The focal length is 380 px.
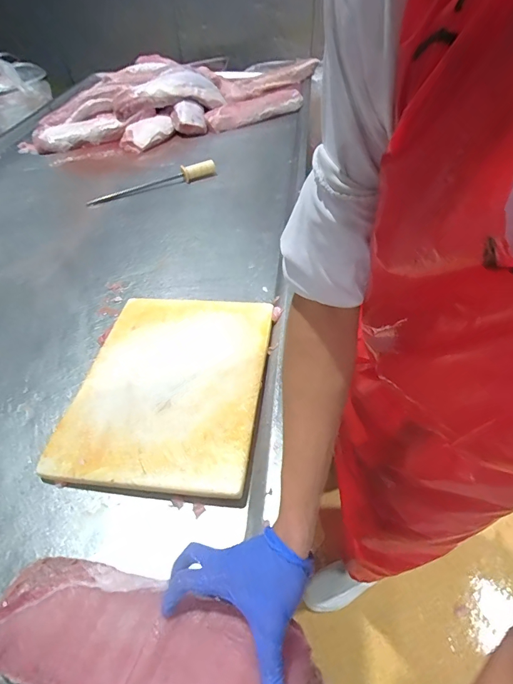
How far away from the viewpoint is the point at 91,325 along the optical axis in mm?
780

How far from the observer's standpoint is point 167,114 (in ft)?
4.997

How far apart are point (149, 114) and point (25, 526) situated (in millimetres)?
1560

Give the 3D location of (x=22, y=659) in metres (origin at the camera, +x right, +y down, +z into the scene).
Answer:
(-0.240, 0.326, 0.390)

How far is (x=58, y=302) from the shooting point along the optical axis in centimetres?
83.2

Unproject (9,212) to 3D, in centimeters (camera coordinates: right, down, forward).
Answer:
(-75.3, -39.4, 116.1)

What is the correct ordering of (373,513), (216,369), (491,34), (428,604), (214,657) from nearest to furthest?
(491,34) < (214,657) < (216,369) < (373,513) < (428,604)

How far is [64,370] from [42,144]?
1.206 meters

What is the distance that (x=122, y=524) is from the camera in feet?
1.688

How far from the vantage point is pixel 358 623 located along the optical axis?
112.5 cm

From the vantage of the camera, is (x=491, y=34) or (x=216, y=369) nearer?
(x=491, y=34)

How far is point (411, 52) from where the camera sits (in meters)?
0.191

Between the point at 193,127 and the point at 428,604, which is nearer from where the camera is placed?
the point at 428,604

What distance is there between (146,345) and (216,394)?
0.181 m

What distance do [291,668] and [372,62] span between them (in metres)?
0.493

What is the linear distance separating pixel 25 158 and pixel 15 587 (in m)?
1.543

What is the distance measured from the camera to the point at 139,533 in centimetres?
50.7

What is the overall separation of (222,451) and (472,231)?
17.02 inches

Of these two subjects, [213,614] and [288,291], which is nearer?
[213,614]

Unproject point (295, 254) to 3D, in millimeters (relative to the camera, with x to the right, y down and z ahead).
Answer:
(35, -80, 345)

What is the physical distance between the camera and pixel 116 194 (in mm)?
1163

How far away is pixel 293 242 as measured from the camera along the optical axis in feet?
1.124

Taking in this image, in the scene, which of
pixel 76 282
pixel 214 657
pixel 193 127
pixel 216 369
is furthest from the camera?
pixel 193 127
